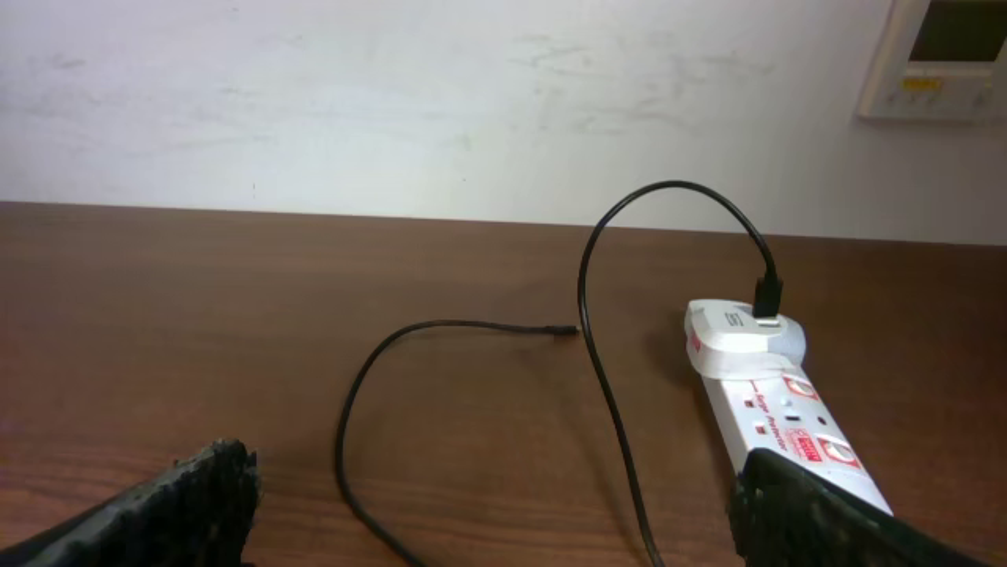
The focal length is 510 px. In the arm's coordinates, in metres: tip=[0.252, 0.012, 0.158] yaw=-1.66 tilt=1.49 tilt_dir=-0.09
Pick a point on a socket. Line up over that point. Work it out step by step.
Socket: pixel (787, 424)
Spot straight below the gripper: below the image
Error right in the image ≈ 0.170 m
Error up in the image ≈ 0.157 m
Image right, in the arm's axes = (cos(yaw), sin(yaw)) = (cos(-1.66), sin(-1.66)) = (-0.089, -0.996)
Image up, in the arm's axes = (-sin(yaw), cos(yaw)) = (0.996, -0.089)
Move = error right × image right + error up × image up = 0.170 × (-0.089, -0.996) + 0.157 × (0.996, -0.089) = (0.141, -0.183) m
Goal = tip + move = (0.252, 0.012) + (0.141, -0.183) = (0.393, -0.171) m
Length of the move = √(0.141² + (-0.183)²) = 0.231 m
Lined up to begin with (within 0.02 m)? 0.231 ≥ 0.02, so no
